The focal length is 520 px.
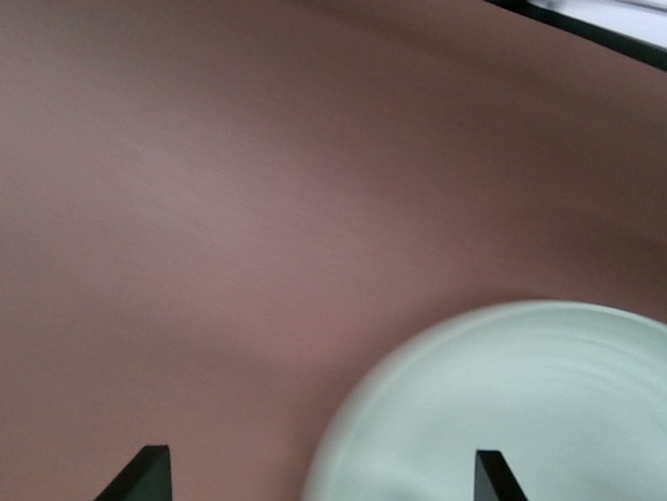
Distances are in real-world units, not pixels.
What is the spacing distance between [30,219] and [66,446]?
12.4 cm

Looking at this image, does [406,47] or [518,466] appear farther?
[406,47]

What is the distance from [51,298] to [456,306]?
21.6 centimetres

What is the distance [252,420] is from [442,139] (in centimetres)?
17.4

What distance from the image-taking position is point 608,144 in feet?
0.840

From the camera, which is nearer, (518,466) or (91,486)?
(518,466)

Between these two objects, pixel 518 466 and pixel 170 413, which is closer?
pixel 518 466

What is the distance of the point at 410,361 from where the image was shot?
239mm

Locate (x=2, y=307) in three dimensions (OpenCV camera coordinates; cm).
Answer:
(-18.0, 3.1, 28.7)

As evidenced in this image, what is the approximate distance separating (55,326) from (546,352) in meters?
0.255

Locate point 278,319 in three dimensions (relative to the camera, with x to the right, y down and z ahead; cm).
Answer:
(-2.8, 3.6, 26.8)

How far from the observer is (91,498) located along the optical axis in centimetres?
26.9

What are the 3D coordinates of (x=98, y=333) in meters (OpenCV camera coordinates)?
(-0.125, 0.044, 0.279)

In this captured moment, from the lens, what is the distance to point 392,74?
0.901 ft

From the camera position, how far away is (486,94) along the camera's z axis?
267 millimetres

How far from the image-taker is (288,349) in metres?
0.265

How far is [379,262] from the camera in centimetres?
26.4

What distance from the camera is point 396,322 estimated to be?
0.259 metres

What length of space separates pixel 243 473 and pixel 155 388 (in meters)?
0.064

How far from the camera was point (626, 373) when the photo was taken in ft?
0.770

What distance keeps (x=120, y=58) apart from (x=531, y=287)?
254 millimetres
